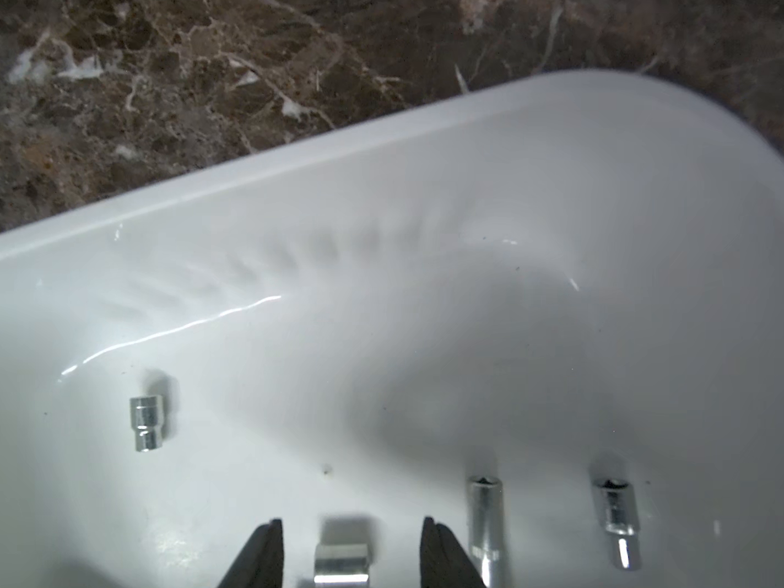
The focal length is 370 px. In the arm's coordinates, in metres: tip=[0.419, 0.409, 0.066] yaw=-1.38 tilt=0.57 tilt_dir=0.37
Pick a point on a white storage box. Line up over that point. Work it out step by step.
White storage box: pixel (337, 215)
Spot straight below the gripper: (361, 484)
Offset right in the image ≈ -0.005 m
Offset up in the image ≈ 0.081 m
Image right, in the arm's axes = (cos(yaw), sin(yaw)) = (cos(-1.38), sin(-1.38)) = (0.190, -0.982)
Image up, in the arm's axes = (-sin(yaw), cos(yaw)) = (0.982, 0.190)
Move = offset right × image right + offset up × image up = -0.005 × (0.190, -0.982) + 0.081 × (0.982, 0.190) = (0.079, 0.020) m
Goal = tip + move = (0.419, 0.409) + (0.079, 0.020) = (0.498, 0.429) m
Length of the move = √(0.079² + 0.020²) = 0.081 m
Lined up already (within 0.02 m)? 0.081 ≥ 0.02, so no
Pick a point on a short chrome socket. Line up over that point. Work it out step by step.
Short chrome socket: pixel (341, 565)
Spot straight below the gripper: (361, 484)
Offset right in the image ≈ -0.007 m
Offset up in the image ≈ -0.027 m
Image right, in the arm's axes = (cos(yaw), sin(yaw)) = (cos(-1.38), sin(-1.38)) = (0.190, -0.982)
Image up, in the arm's axes = (-sin(yaw), cos(yaw)) = (0.982, 0.190)
Move = offset right × image right + offset up × image up = -0.007 × (0.190, -0.982) + (-0.027) × (0.982, 0.190) = (-0.028, 0.002) m
Goal = tip + move = (0.419, 0.409) + (-0.028, 0.002) = (0.391, 0.411) m
Length of the move = √((-0.028)² + 0.002²) = 0.028 m
Lined up already (within 0.02 m)? 0.028 ≥ 0.02, so no
